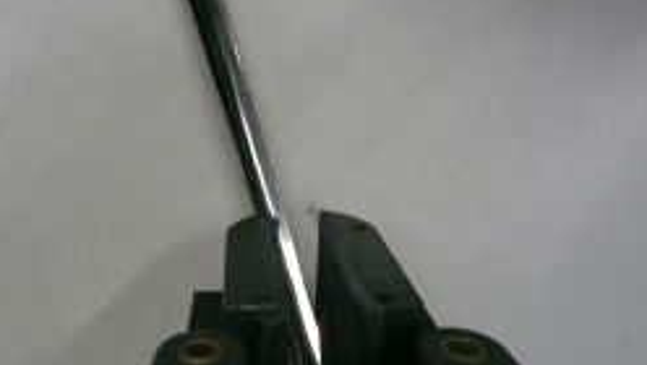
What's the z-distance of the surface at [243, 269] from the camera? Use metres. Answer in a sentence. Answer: Looking through the camera, the surface at [243, 269] is about 0.081 m away.
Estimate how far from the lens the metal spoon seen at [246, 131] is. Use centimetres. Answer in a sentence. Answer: The z-distance from the camera to the metal spoon seen at [246, 131] is 12.8 cm.
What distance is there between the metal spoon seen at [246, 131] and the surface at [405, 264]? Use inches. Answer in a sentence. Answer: As the crow flies, the metal spoon seen at [246, 131] to the surface at [405, 264] is 1.8 in.
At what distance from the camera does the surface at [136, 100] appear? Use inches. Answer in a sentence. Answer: In camera coordinates, the surface at [136, 100] has a depth of 5.0 in.
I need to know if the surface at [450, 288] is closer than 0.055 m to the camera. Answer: no
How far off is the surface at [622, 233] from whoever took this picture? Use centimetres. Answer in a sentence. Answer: The camera is separated from the surface at [622, 233] by 13.5 cm.
